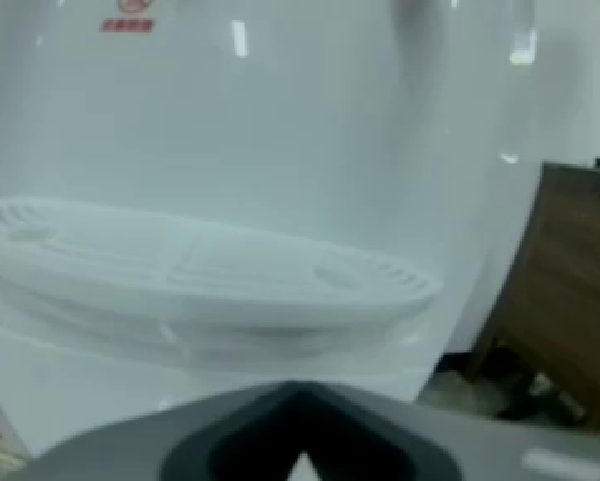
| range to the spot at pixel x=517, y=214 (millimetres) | 552 |
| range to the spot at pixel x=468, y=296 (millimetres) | 583 |
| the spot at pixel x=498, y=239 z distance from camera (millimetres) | 559 |
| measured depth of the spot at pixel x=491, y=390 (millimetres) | 612 |
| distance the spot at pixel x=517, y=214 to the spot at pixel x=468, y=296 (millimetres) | 264 |
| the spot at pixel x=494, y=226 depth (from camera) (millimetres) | 544 |
